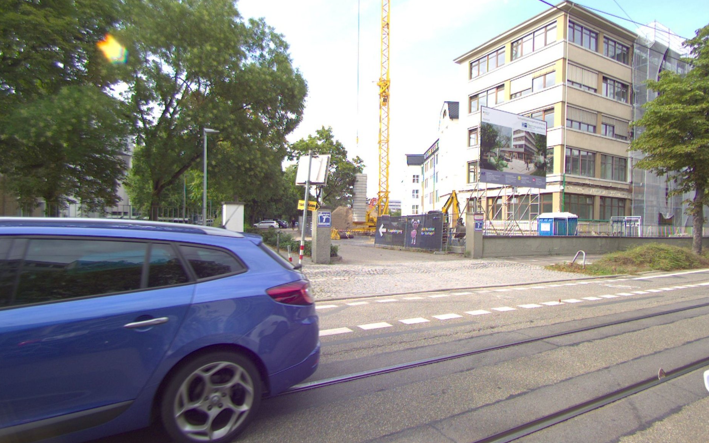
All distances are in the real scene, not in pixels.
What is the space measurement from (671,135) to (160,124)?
23.9m

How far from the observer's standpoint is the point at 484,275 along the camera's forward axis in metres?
11.7

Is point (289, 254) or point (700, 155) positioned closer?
point (289, 254)

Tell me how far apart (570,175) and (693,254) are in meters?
19.2

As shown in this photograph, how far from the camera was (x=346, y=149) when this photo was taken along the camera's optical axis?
1718 inches

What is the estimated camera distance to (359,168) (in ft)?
140

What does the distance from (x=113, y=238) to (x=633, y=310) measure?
8011 millimetres

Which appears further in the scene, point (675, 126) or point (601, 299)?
point (675, 126)

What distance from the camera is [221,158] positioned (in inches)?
666

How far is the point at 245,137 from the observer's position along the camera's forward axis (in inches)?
725

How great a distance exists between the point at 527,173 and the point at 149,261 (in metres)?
20.0

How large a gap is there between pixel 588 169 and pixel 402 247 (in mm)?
27560

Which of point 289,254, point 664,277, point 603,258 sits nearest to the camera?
point 289,254

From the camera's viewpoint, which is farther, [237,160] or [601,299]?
[237,160]

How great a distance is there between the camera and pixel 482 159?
17.8 metres

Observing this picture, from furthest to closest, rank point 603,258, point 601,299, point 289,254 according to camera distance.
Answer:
point 603,258 > point 601,299 > point 289,254

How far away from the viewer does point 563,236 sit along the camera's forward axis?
19932mm

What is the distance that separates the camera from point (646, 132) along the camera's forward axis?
67.9ft

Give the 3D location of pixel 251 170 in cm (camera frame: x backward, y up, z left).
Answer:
(-1784, 233, 485)

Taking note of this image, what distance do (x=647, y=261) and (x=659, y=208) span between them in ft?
108

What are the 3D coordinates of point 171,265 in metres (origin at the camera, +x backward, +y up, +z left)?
(-2.59, -0.29, 1.26)

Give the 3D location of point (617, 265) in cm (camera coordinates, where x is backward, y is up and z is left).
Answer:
(-1439, -164, -1024)

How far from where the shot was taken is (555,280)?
1078cm
